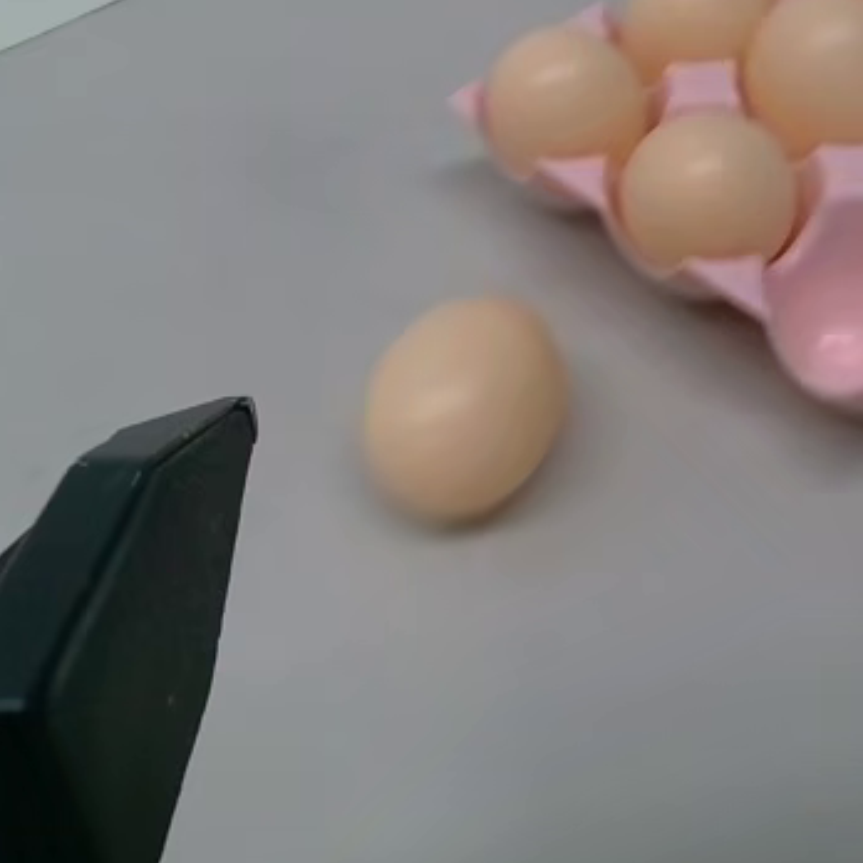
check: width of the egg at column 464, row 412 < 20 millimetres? No.
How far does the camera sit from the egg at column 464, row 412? About 17.7 centimetres.
